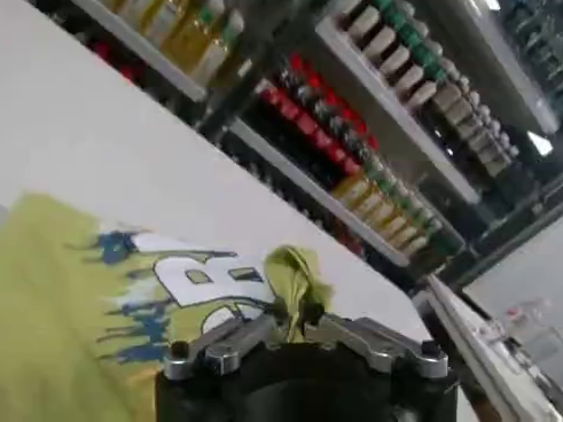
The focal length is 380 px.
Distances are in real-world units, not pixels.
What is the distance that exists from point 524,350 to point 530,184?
568 millimetres

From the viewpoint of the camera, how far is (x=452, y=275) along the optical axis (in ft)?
8.331

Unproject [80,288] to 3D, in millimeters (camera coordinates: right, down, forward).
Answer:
(-126, 49, 232)

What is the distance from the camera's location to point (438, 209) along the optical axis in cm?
153.5

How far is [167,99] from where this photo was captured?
1.172 metres

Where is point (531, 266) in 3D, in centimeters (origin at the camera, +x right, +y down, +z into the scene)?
(166.9, 37.2, 255.5)

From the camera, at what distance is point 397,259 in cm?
145.7

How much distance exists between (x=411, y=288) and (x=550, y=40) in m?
0.928

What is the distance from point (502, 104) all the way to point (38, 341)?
167.8 centimetres

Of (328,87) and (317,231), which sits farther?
(328,87)

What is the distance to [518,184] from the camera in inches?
53.08

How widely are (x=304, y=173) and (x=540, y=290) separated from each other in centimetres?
239.0

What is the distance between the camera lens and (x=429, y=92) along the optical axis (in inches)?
46.41

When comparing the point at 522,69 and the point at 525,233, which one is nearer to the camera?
the point at 522,69

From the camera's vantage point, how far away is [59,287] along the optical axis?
22.1 cm

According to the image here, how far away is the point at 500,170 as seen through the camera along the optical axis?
136.7 centimetres

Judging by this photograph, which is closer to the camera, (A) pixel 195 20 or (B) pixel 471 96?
(A) pixel 195 20

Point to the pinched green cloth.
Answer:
[294, 275]
